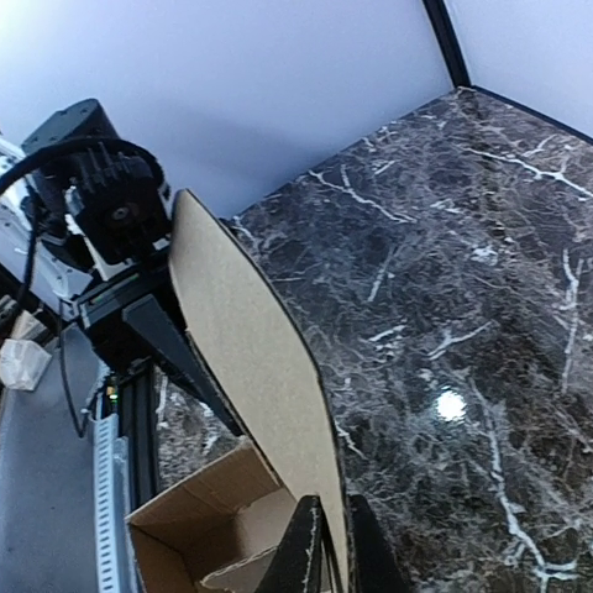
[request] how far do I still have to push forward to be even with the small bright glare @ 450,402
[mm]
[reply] 229
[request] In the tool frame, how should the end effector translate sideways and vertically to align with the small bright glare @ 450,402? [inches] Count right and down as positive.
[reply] [4.1, 6.2]
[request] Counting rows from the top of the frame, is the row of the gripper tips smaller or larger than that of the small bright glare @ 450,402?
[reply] larger
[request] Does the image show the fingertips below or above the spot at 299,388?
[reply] below
